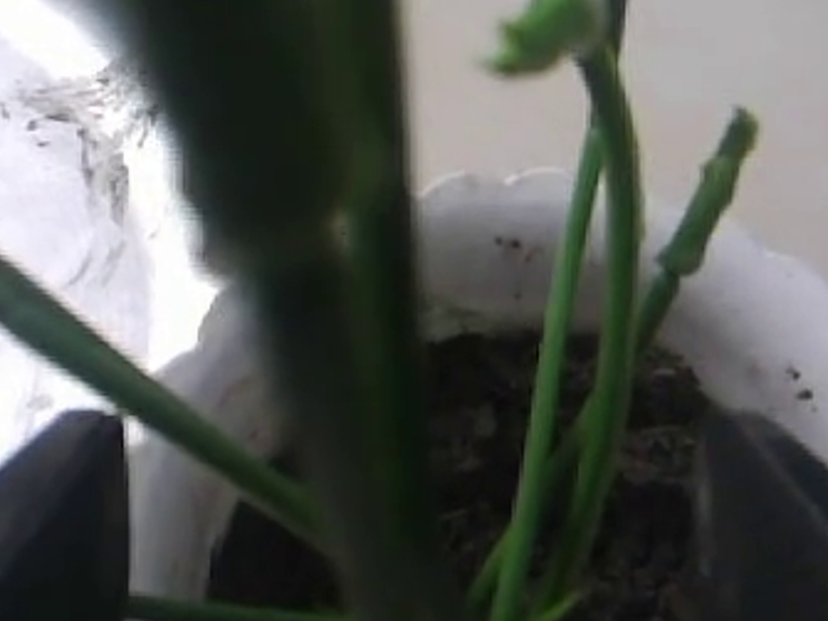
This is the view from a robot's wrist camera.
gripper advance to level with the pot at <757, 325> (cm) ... 6.7
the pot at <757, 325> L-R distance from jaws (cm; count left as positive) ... -5.3
